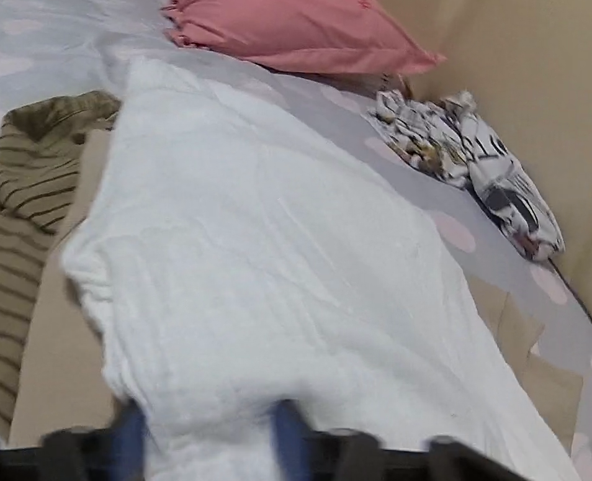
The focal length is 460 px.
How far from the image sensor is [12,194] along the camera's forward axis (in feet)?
0.80

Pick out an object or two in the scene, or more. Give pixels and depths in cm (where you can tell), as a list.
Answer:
- tan cloth [59,352]: 18.2 cm
- white garment [270,253]
- patterned garment [468,161]: 64.5 cm
- pink pillow [282,18]: 66.4 cm

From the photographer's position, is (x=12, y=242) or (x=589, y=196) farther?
(x=589, y=196)

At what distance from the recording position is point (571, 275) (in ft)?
2.00

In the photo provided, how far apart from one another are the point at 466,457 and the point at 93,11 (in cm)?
78.1

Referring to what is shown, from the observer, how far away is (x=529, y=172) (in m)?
0.67

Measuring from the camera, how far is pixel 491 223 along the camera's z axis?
2.011 ft

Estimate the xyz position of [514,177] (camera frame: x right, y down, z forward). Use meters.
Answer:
(0.311, -0.094, 0.606)

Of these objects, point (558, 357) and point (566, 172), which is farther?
point (566, 172)

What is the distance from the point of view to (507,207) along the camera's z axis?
1.947ft

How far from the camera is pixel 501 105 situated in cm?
71.2

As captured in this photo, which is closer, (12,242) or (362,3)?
(12,242)

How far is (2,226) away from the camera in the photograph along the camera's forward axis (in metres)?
0.23

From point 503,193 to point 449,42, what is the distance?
37.2cm

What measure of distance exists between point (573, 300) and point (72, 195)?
0.64 m

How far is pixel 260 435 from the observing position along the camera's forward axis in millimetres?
134

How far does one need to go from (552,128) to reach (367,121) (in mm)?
297

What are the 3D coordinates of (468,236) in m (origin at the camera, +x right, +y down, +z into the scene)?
(0.213, -0.010, 0.547)
